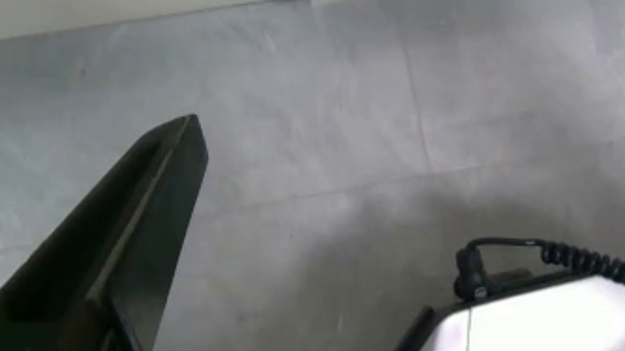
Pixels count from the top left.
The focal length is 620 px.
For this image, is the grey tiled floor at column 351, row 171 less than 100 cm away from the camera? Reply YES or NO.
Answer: YES.
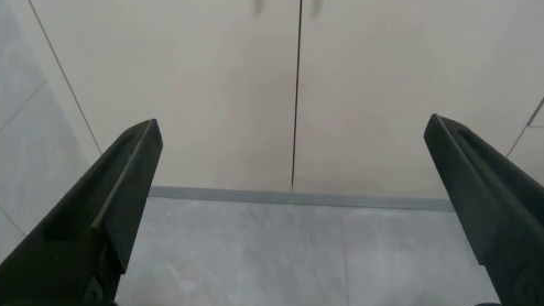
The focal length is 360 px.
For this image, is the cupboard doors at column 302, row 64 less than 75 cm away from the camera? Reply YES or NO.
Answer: YES.
